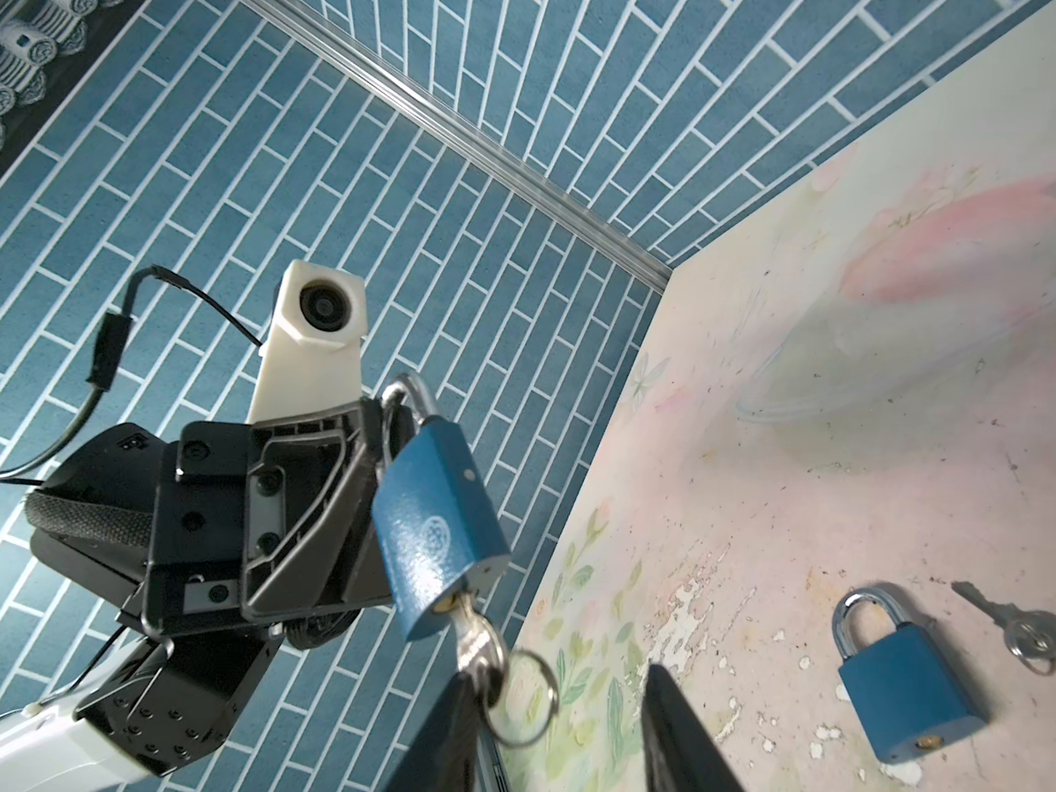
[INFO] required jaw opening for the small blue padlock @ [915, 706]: 0.045 m.
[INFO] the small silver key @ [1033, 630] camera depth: 0.185 m.
